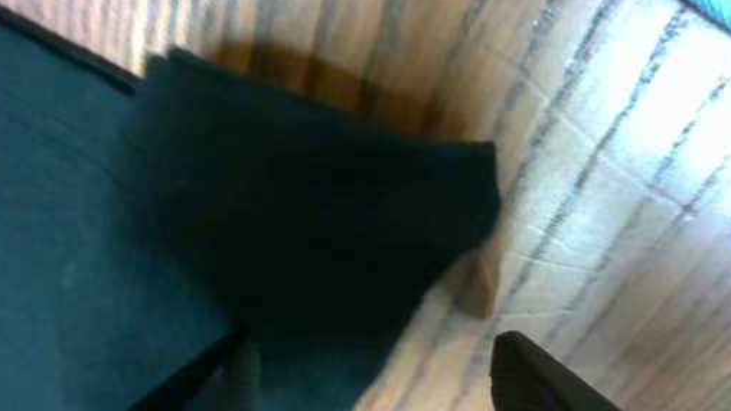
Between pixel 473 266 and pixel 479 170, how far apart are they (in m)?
0.023

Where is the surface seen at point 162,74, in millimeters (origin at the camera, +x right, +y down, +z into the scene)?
(-36, -23, 83)

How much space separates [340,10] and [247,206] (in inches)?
1.65

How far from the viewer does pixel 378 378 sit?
117 millimetres

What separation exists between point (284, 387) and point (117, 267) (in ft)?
0.161

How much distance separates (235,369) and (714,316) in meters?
0.098

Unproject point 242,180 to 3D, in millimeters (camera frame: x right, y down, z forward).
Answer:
(-24, -5, 91)

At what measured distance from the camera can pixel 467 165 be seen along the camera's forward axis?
3.33 inches

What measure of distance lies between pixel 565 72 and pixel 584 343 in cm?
6.3

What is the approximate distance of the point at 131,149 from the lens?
3.63 inches

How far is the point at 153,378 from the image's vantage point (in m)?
0.125

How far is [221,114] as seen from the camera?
0.281ft

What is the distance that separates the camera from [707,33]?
0.071 meters

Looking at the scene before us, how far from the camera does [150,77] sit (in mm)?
84

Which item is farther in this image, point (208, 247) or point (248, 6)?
point (208, 247)

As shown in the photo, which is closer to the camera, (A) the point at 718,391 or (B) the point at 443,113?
(B) the point at 443,113

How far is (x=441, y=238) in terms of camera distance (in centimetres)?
9.2

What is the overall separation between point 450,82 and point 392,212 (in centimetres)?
2.7

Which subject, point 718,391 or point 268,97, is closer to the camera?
point 268,97

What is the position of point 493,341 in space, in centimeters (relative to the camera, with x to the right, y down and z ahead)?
(3.0, 3.1, 10.9)

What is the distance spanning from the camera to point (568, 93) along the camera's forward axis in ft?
0.256
